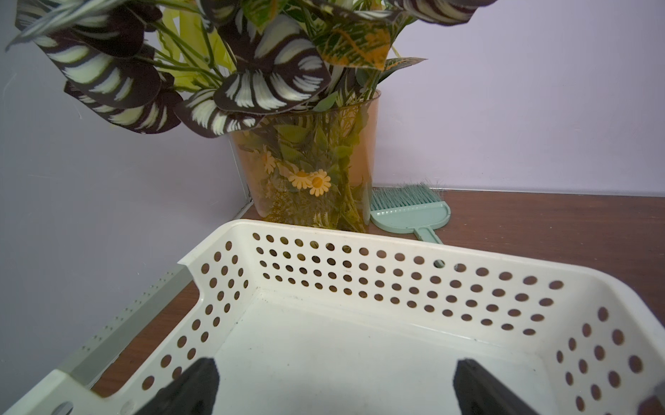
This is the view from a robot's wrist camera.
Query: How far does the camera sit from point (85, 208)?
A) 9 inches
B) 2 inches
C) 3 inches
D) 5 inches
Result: A)
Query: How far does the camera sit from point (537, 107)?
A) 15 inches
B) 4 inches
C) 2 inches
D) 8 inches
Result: A)
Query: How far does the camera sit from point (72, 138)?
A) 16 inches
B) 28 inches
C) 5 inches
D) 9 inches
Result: D)
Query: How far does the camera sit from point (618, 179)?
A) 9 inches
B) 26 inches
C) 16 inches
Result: C)
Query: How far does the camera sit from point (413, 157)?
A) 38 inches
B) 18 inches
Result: B)
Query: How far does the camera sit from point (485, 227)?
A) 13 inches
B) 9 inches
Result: A)
